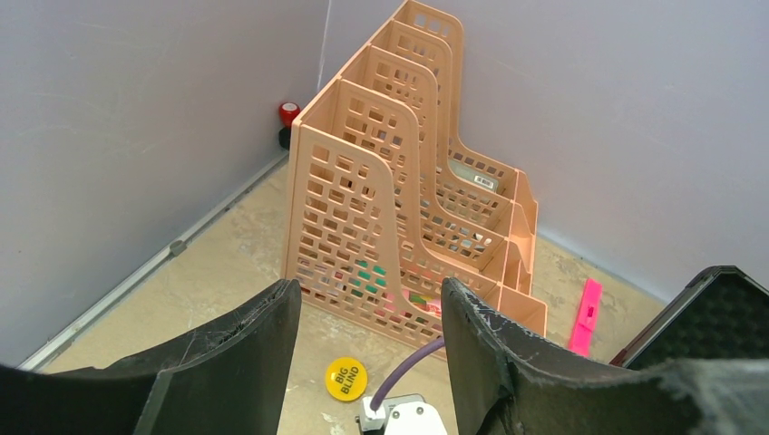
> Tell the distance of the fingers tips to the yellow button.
0.348 m.
